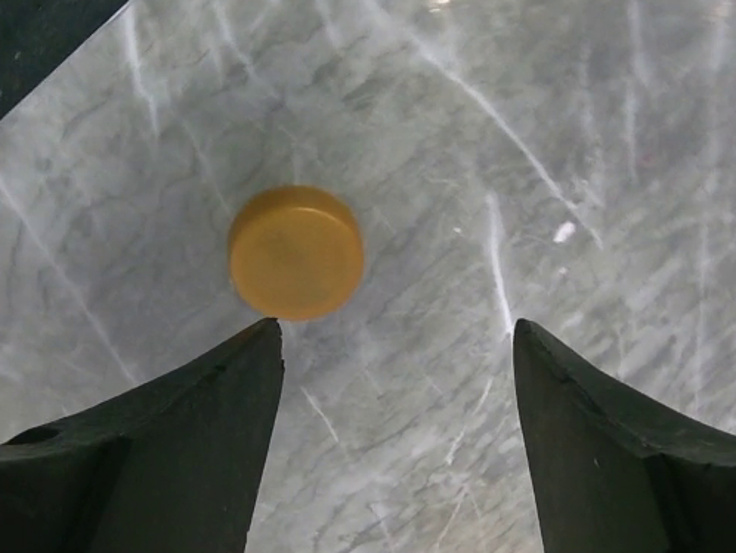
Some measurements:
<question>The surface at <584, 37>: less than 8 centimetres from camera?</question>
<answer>No</answer>
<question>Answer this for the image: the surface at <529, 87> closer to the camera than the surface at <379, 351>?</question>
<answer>Yes</answer>
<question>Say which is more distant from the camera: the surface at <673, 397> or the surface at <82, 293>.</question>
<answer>The surface at <673, 397></answer>
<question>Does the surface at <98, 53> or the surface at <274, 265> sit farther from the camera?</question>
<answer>The surface at <274, 265></answer>
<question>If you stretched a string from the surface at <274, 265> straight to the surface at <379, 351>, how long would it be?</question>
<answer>Approximately 5.5 centimetres</answer>
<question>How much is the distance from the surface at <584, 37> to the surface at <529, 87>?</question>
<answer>Approximately 2.1 centimetres</answer>
